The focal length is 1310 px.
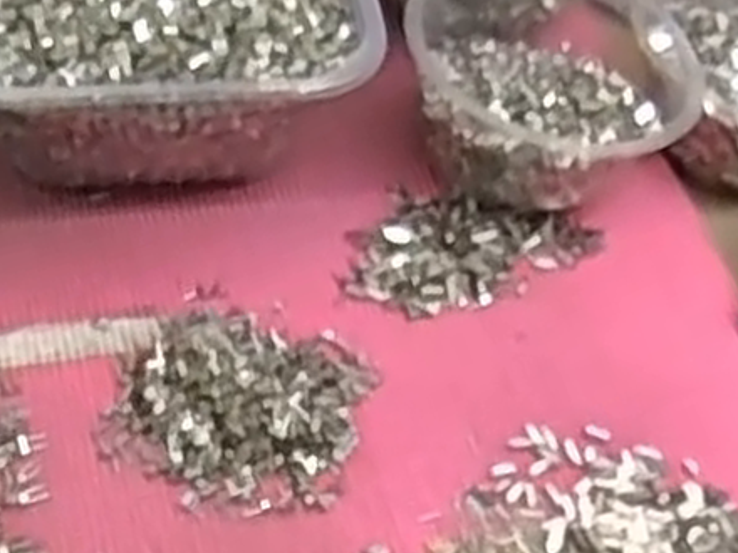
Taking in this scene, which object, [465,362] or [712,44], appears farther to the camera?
[712,44]

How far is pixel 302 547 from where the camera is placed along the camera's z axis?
43.7 cm

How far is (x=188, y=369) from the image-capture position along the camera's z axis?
0.462 metres

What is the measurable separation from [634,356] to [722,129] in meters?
0.114

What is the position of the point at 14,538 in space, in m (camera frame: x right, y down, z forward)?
(-0.116, 0.086, 0.419)

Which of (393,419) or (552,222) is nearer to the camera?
(393,419)

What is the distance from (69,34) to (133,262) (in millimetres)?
91

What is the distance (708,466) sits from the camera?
489 mm

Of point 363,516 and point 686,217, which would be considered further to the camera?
point 686,217

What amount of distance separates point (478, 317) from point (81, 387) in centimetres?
15.5

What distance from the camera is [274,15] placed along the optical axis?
19.99 inches

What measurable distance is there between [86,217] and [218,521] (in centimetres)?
14.7

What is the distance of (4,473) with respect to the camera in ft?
1.425

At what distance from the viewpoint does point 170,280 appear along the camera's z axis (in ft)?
1.646

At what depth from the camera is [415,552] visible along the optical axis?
0.445 meters

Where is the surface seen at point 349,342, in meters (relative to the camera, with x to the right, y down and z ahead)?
(-0.008, 0.025, 0.495)

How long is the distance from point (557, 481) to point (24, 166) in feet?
0.772

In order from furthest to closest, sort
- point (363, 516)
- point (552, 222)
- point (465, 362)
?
point (552, 222)
point (465, 362)
point (363, 516)

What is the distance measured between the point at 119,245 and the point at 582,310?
0.598 ft

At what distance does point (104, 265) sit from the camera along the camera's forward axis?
19.80 inches

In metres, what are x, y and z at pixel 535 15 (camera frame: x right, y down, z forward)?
(0.074, -0.117, 0.601)

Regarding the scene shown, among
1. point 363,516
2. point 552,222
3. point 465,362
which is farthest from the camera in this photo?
point 552,222

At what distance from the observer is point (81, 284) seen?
0.496m
